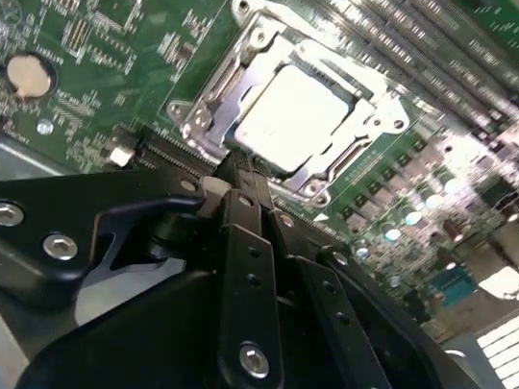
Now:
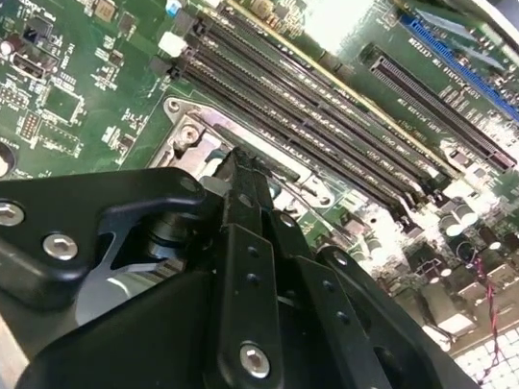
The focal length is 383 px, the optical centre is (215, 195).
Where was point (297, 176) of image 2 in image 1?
[370, 93]
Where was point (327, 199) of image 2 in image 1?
[400, 122]
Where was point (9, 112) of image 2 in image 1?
[55, 18]
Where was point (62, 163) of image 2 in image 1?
[110, 82]
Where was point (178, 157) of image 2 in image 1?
[244, 66]
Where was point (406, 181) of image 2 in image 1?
[490, 98]
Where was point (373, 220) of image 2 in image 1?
[448, 148]
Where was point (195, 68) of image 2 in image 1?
out of view
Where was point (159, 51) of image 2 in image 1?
out of view
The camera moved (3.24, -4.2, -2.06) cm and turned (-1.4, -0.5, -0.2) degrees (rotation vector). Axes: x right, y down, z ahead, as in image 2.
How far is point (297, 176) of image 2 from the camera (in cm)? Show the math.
Match in image 1: (370, 93)
Lens distortion: small
Without the rotation = (370, 93) rotated by (1.4, 0.5, 0.2) degrees = (375, 83)
Shift in y = 83 − 176 = -93 px
Pixels from centre = 83 − 195 = -112 px
Depth = (focal length × move down − pixels from centre × move ahead) / shift = (383 × (-4.2) − (-112) × (-2.06)) / (-93) = (-1608.6 − 230.72) / (-93) = -1839.32 / (-93) = 19.8 cm
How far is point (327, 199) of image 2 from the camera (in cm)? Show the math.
Match in image 1: (400, 122)
Lens distortion: small
Without the rotation = (400, 122) rotated by (1.4, 0.5, 0.2) degrees = (405, 113)
Shift in y = 113 − 199 = -86 px
Pixels from centre = 113 − 195 = -82 px
Depth = (focal length × move down − pixels from centre × move ahead) / shift = (383 × (-4.2) − (-82) × (-2.06)) / (-86) = (-1608.6 − 168.92) / (-86) = -1777.52 / (-86) = 20.7 cm
